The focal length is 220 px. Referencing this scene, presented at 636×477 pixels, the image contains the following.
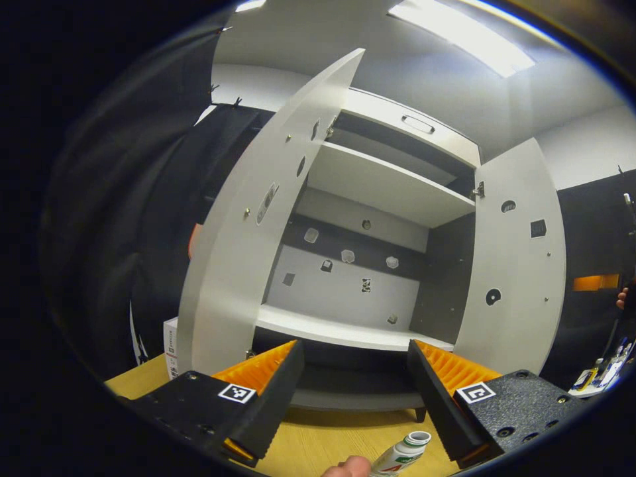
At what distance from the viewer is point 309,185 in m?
0.705

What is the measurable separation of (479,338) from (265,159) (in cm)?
52.7

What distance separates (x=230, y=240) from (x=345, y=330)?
1.378ft

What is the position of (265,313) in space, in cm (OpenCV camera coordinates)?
(-12.0, 18.2, 42.5)

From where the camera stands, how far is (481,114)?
41.83 inches

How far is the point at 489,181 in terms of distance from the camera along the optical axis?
43.1 cm

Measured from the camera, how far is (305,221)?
68.1 cm

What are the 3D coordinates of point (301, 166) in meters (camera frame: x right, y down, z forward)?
(-0.032, -0.136, 0.337)

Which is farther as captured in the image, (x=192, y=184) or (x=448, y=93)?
(x=448, y=93)

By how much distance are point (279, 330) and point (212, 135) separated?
1080 millimetres

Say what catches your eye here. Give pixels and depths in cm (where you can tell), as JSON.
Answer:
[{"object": "shelf", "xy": [345, 334]}, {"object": "bottle", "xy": [401, 454]}, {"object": "open cabinet", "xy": [359, 265], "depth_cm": 66.8}]

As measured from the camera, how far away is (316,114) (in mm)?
270

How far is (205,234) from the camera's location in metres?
0.129

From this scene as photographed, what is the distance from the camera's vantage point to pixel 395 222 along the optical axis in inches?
28.19

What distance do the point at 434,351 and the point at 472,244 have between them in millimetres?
495

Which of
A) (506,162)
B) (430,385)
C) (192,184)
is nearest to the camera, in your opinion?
(430,385)

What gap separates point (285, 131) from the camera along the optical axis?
0.603 ft
